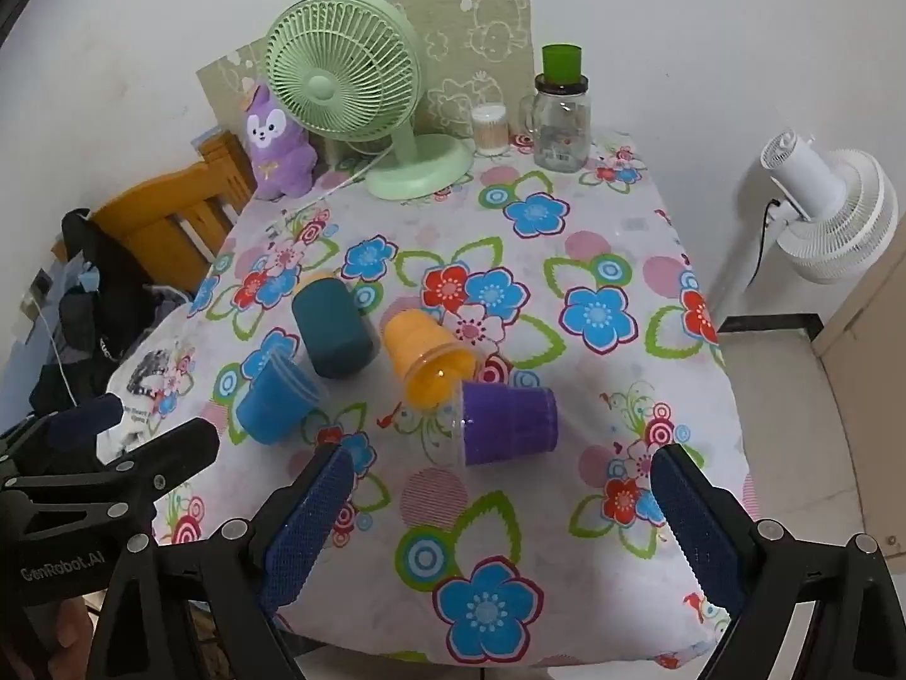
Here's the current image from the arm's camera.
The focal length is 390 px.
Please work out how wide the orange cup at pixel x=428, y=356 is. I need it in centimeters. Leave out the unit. 5.9
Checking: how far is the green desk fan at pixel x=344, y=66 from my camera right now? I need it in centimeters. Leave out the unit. 31.2
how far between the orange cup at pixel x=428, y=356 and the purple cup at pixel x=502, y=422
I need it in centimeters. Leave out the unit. 7.7
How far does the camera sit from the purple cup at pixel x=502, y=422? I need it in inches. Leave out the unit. 10.9
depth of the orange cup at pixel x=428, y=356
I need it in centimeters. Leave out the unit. 29.9
